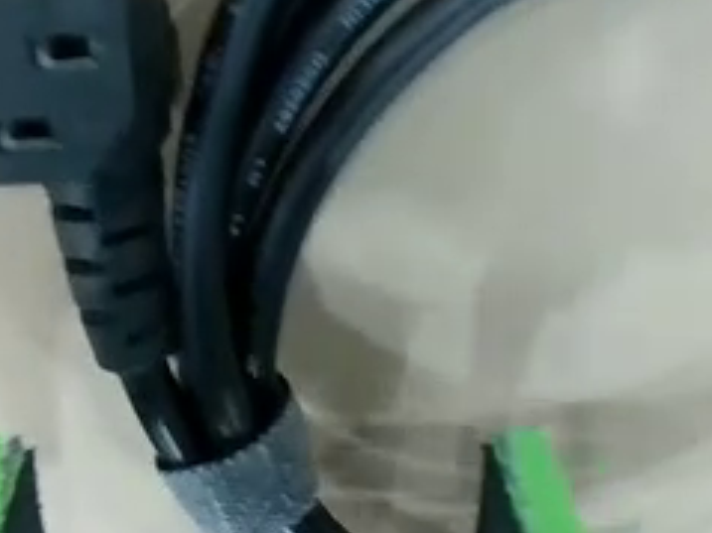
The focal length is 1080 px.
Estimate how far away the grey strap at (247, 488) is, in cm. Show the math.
True span ≈ 1.7 cm
Endpoints: (191, 520), (311, 453)
Span in pixels = sqrt((311 - 191)^2 + (520 - 453)^2) = 137 px
Depth = focal length * true span / span in pixels = 1080 * 1.7 / 137 = 13.4 cm
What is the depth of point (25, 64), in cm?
8.8
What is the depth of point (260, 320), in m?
0.130
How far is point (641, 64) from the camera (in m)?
0.138
